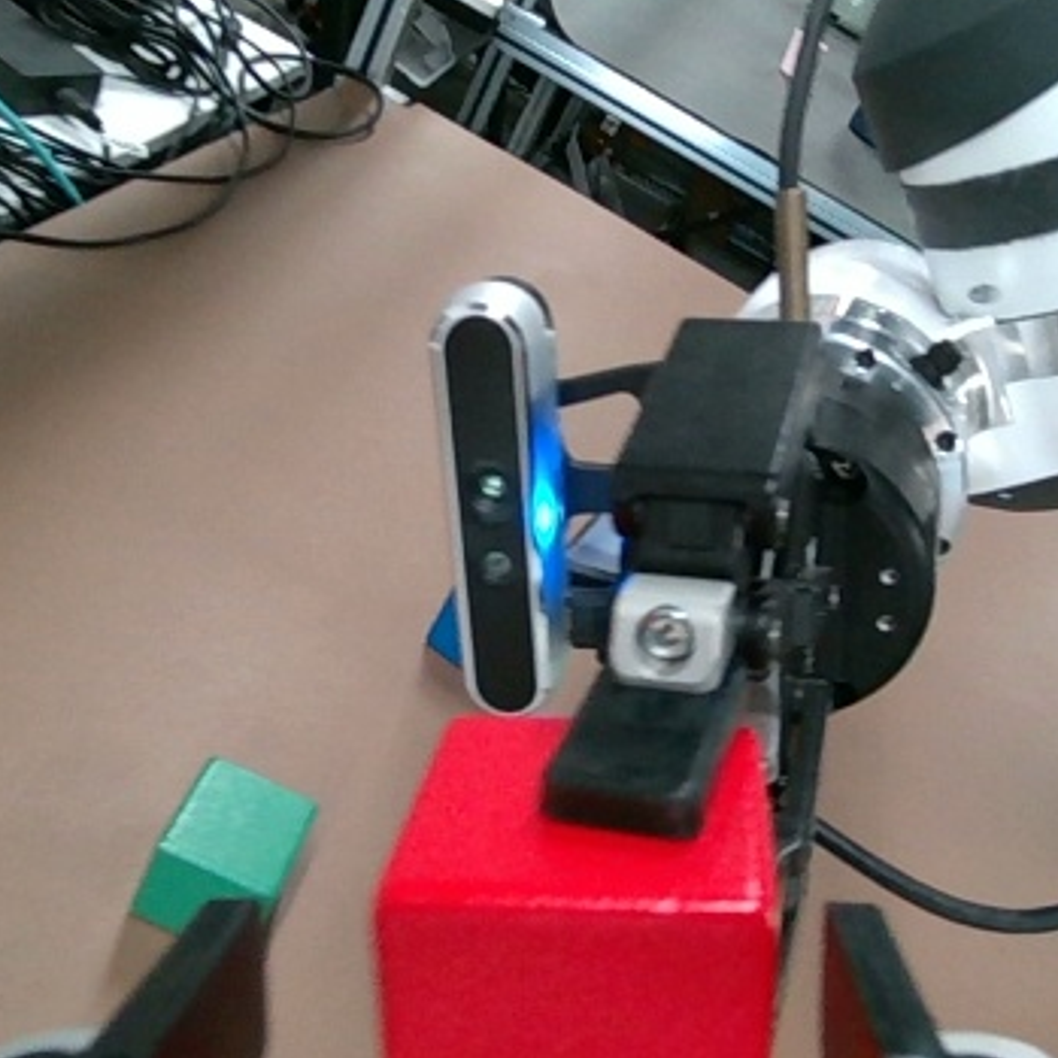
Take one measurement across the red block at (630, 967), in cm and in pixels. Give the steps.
Physical size: about 5.7 cm
Opposite edges: (380, 967), (777, 967)
Size in the image = 777 - 380 = 397 px
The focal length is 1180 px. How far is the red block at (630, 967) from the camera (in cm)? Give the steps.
Distance = focal length * physical size / size in the image = 1180 * 5.7 / 397 = 16.9 cm
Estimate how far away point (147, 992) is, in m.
0.13
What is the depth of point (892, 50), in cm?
37.6
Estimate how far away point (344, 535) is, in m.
0.73
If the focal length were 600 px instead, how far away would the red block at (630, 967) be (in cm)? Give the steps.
Distance = focal length * physical size / size in the image = 600 * 5.7 / 397 = 8.6 cm
